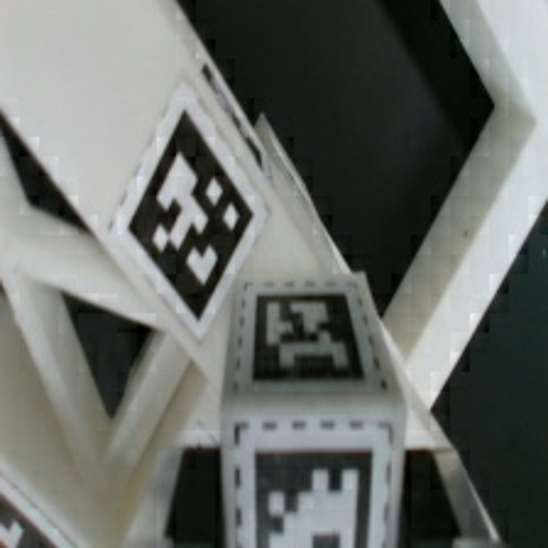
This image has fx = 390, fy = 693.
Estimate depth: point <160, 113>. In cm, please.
10.2 centimetres.
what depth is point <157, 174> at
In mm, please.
Point <157, 174> sits about 105 millimetres away.
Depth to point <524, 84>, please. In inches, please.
About 6.4 inches from the camera.
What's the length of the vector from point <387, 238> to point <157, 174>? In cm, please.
13.1 centimetres
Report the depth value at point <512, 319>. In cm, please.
It's about 21.9 centimetres away.
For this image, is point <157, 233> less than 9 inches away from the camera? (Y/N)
Y
